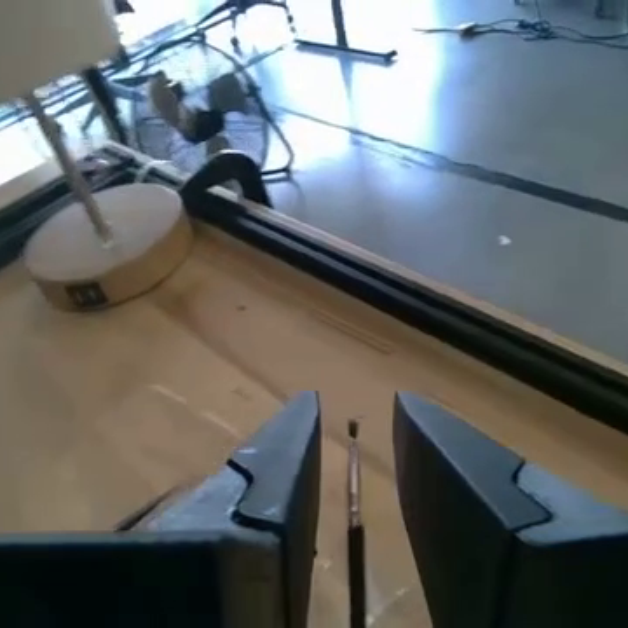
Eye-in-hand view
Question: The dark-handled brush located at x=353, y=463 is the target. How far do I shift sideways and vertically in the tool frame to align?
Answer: right: 1.2 cm, then down: 12.6 cm

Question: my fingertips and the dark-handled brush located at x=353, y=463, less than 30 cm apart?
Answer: yes

